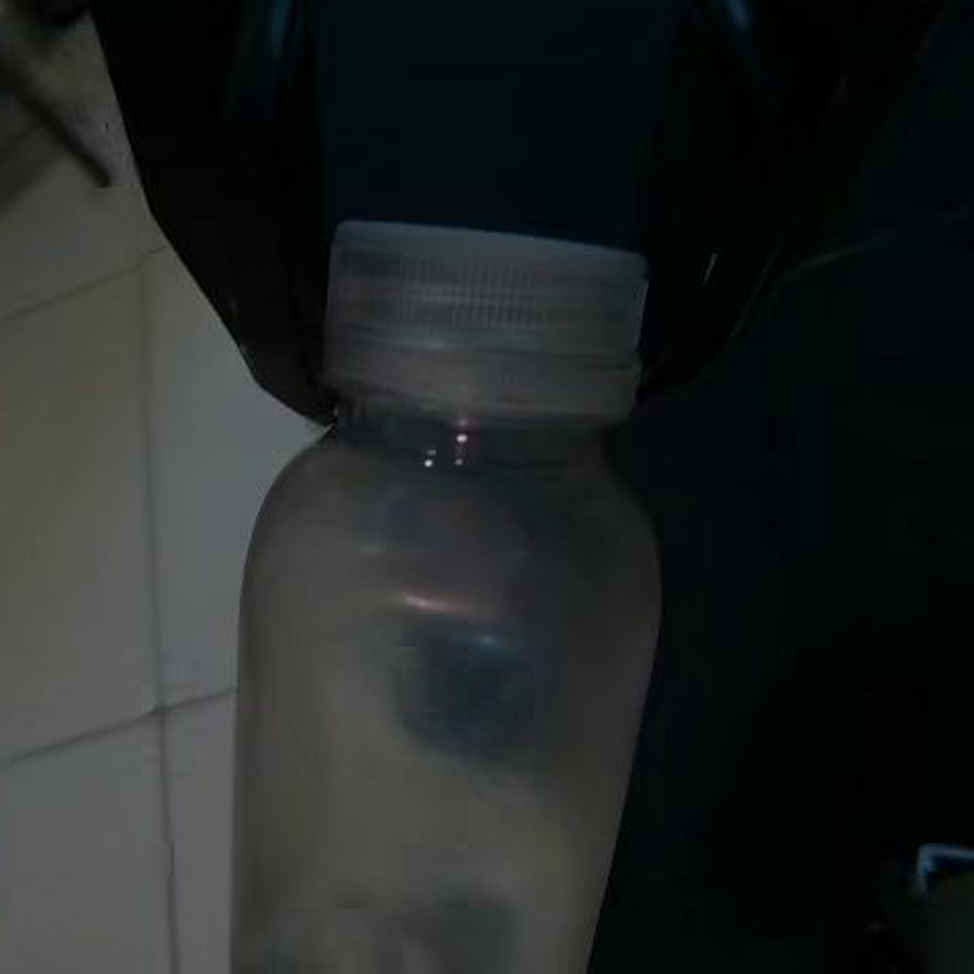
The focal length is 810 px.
How wide is the white cap from the gripper's point of view? around 1.7 cm
Please estimate the real-world length of the white cap, taking its longest visible dimension. around 3.1 cm
